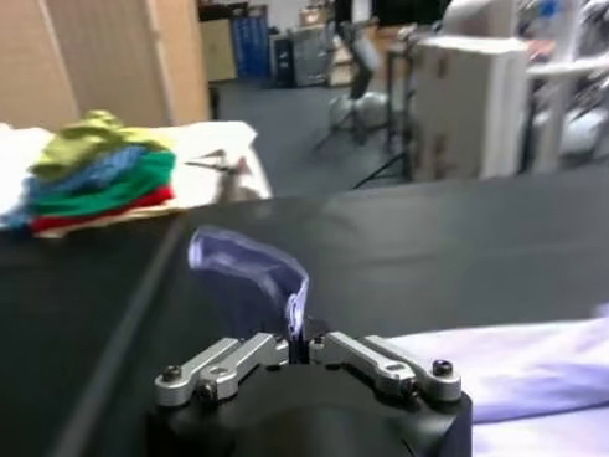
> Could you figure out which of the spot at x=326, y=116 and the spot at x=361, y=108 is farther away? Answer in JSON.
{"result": "spot at x=326, y=116"}
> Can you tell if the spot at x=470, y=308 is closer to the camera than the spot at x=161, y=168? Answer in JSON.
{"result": true}
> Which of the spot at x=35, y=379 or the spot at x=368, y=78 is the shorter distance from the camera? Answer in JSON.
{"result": "spot at x=35, y=379"}
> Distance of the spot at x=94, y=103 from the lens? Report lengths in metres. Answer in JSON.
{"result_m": 1.97}
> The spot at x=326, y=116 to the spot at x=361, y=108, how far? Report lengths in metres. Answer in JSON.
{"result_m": 0.73}
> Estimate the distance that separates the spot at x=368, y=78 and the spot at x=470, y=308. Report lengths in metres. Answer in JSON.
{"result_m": 3.57}
